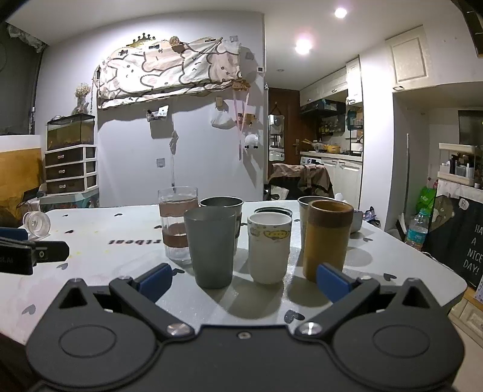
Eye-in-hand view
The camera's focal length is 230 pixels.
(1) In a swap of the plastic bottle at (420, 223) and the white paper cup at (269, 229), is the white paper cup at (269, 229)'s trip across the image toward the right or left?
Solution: right
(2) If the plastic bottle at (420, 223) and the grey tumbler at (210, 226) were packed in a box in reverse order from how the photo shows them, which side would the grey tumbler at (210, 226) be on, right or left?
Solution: right
